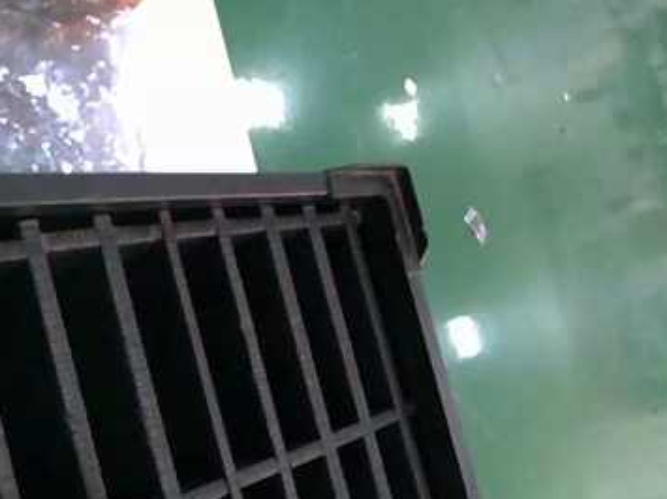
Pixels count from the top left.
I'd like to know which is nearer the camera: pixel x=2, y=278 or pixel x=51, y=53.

Pixel x=2, y=278.

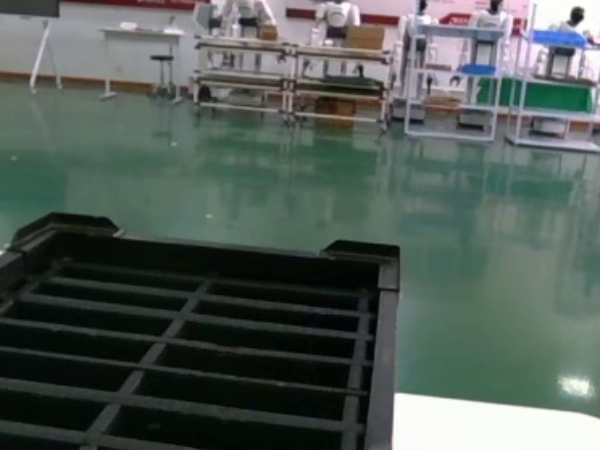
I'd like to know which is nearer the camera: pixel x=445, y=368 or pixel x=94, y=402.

Pixel x=94, y=402.

